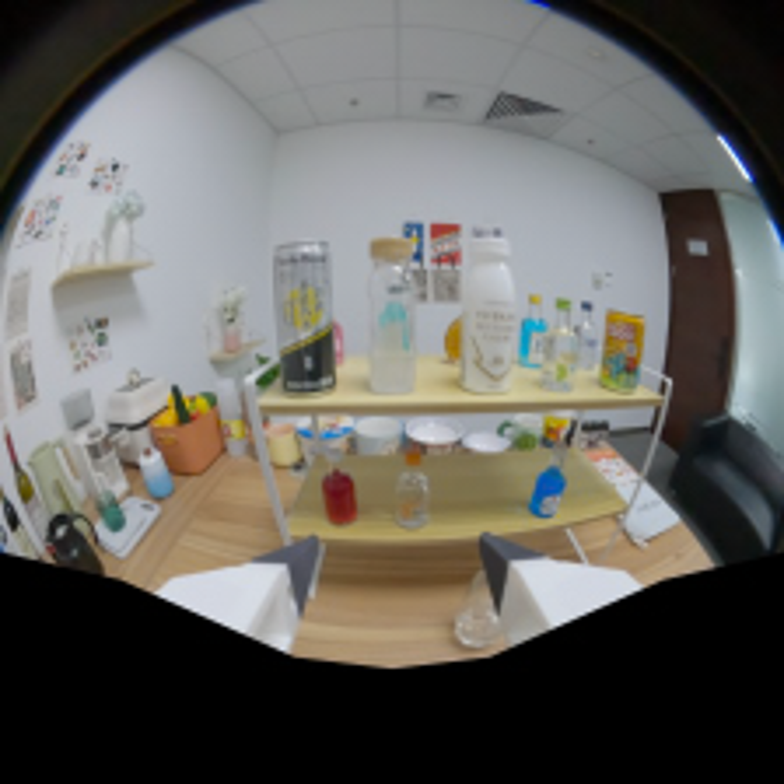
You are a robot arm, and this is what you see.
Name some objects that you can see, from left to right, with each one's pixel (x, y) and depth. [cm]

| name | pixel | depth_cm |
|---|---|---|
| blue bottle | [155, 474] | 54.1 |
| orange basket | [190, 449] | 64.3 |
| black beverage can | [302, 271] | 23.8 |
| red bottle | [337, 491] | 32.8 |
| clear glass bottle | [393, 295] | 25.5 |
| clear glass bottle | [411, 488] | 32.3 |
| clear glass | [477, 624] | 26.1 |
| white bottle | [488, 292] | 25.1 |
| blue bottle | [533, 327] | 36.1 |
| blue bottle | [547, 491] | 32.5 |
| clear glass bottle | [561, 344] | 27.1 |
| clear glass bottle | [586, 330] | 36.1 |
| yellow can | [624, 334] | 26.0 |

